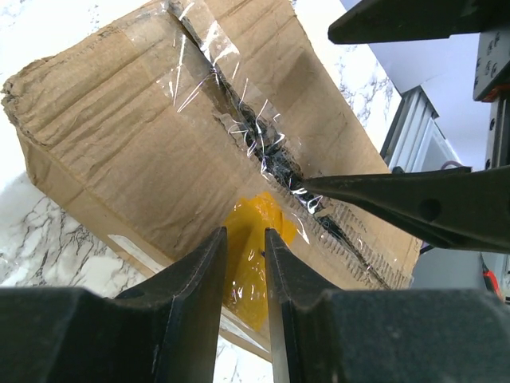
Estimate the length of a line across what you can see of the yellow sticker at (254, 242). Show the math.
Real span ≈ 6.0 cm
Edge pixels: (231, 310), (271, 197)
Apparent span = sqrt((271 - 231)^2 + (310 - 197)^2) = 120 px
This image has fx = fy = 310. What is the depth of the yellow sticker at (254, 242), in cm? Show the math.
Depth = focal length * real span / apparent span = 310 * 6.0 / 120 = 15.5 cm
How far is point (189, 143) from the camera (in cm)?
14.3
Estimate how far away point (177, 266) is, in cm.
9.6
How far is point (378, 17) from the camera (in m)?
0.161
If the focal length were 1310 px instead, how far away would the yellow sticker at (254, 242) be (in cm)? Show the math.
Depth = focal length * real span / apparent span = 1310 * 6.0 / 120 = 65.5 cm
